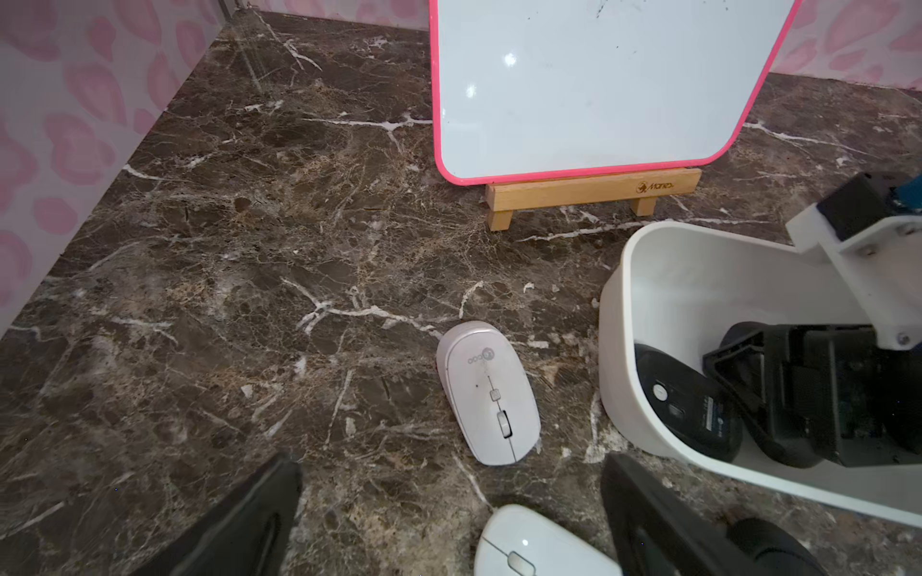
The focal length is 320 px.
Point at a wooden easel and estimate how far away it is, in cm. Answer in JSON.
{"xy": [638, 186], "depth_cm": 28.1}
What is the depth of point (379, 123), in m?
0.374
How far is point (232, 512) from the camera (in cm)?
6.7
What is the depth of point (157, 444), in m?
0.221
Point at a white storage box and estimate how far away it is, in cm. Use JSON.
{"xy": [696, 279], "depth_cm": 28.3}
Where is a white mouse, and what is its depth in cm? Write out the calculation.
Location: (481, 373)
Edge pixels: (452, 408), (526, 376)
Span in the image = √((526 - 452)² + (408 - 376)²) = 81 px
Physical span ≈ 5.7 cm
Depth = focal length · physical span / span in the image = 320 · 5.7 / 81 = 22.5 cm
